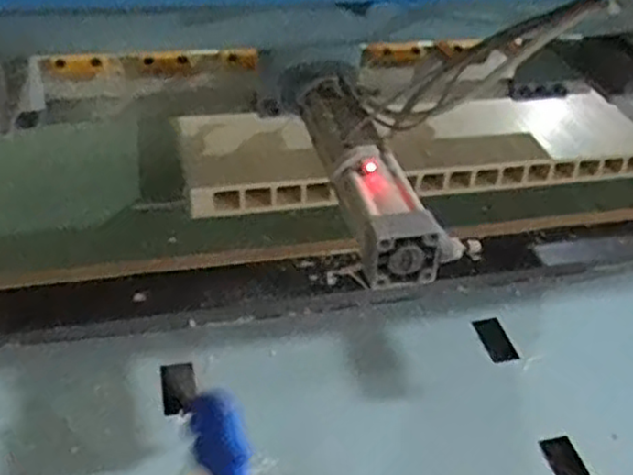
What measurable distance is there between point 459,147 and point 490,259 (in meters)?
0.197

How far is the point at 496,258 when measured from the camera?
2.811ft

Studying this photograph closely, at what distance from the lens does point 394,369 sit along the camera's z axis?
0.744m

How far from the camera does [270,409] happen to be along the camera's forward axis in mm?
718

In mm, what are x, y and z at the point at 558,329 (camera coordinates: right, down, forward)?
(268, 102, 791)

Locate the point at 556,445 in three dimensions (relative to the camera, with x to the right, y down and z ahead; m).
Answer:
(0.224, 0.194, 0.667)

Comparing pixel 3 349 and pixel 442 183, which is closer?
pixel 3 349

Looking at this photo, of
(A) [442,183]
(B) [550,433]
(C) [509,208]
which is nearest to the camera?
(B) [550,433]

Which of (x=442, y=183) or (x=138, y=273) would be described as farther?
(x=442, y=183)

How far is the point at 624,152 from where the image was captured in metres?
0.961

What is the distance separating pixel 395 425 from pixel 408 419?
0.014 metres

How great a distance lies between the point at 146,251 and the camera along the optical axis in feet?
2.712

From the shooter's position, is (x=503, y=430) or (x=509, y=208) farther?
(x=509, y=208)

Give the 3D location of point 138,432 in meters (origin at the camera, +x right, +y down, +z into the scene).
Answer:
(-0.159, 0.174, 0.657)

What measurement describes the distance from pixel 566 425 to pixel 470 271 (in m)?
0.216

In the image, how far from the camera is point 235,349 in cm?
76.0

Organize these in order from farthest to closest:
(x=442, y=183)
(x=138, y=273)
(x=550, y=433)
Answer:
(x=442, y=183) → (x=138, y=273) → (x=550, y=433)

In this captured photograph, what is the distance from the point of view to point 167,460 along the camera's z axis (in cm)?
63.4

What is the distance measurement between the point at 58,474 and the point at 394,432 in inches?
11.85

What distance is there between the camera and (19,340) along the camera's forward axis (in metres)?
0.736

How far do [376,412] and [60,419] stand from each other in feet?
0.962

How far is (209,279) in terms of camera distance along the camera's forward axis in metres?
0.815

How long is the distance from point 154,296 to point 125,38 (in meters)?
0.278
